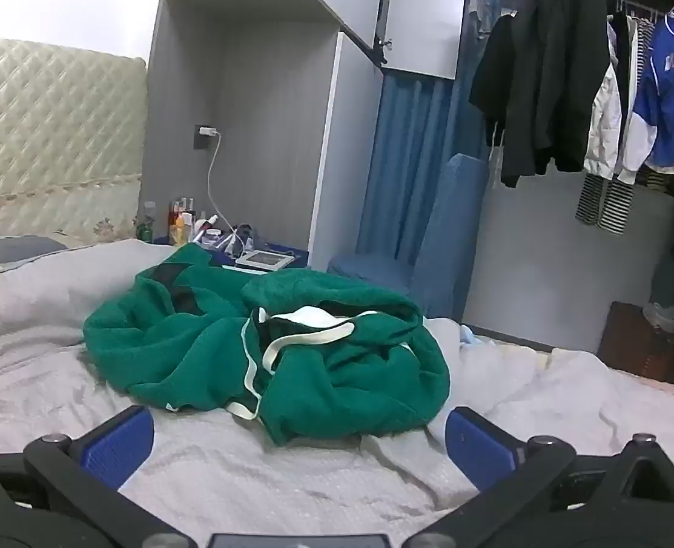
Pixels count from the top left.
By my estimate, point (536, 281) is 228 centimeters from the camera.
Relative to the camera, point (465, 293) sits at a depth of 230 centimeters.
The estimated distance from point (174, 240) to point (485, 155) is 148 centimeters.
Measured from the camera, point (174, 240) is 132 centimeters away.
The nearer to the camera, of point (112, 80) and point (485, 155), is point (112, 80).
Seen from the camera, of point (63, 140) and point (446, 154) the further one is point (446, 154).
